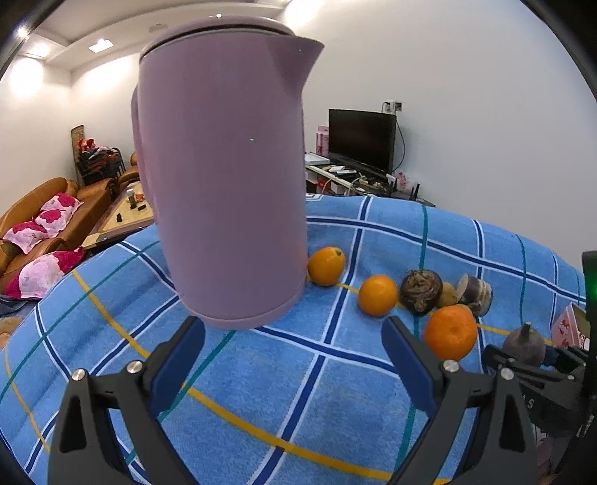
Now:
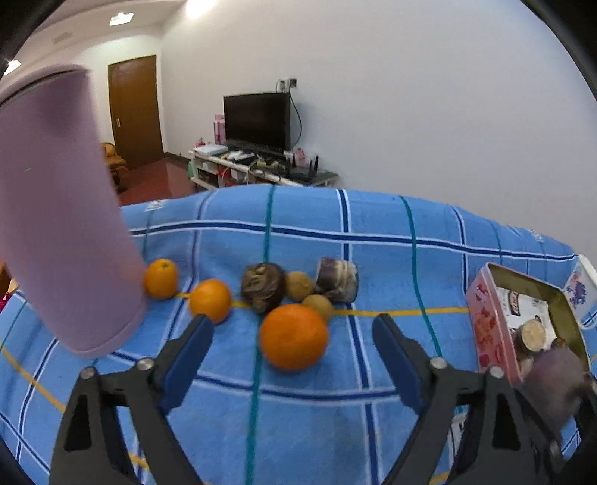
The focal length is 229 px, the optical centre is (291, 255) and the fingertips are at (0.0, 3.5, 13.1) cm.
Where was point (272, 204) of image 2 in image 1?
[427, 220]
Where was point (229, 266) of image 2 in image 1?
[389, 268]
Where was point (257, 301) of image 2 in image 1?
[420, 301]
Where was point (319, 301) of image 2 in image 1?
[466, 309]
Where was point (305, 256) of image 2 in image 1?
[450, 271]
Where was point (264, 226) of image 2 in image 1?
[421, 238]
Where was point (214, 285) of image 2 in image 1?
[386, 280]
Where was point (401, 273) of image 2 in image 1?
[513, 301]
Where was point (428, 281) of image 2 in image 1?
[529, 312]
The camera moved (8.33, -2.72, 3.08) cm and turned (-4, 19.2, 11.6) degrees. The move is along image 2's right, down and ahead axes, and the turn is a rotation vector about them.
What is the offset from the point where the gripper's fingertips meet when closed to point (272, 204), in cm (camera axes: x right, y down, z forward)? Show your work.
In image 1: (427, 220)
Lens distortion: too large to triangulate
Estimated depth ≈ 23.6 cm
Right of the camera ≈ -2.0 cm
Down from the camera ≈ -5.4 cm
Offset = (right, down, depth) - fingertips = (-2.0, -5.4, 23.6) - (0.0, 3.5, 13.1) = (-2.0, -8.9, 10.5) cm
Between the fingers? no
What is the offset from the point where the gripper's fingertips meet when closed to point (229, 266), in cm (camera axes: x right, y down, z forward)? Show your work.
In image 1: (389, 268)
Lens distortion: too large to triangulate
Estimated depth ≈ 21.7 cm
Right of the camera ≈ -6.1 cm
Down from the camera ≈ 1.1 cm
Offset = (right, down, depth) - fingertips = (-6.1, 1.1, 21.7) - (0.0, 3.5, 13.1) = (-6.1, -2.4, 8.6) cm
Between the fingers? no
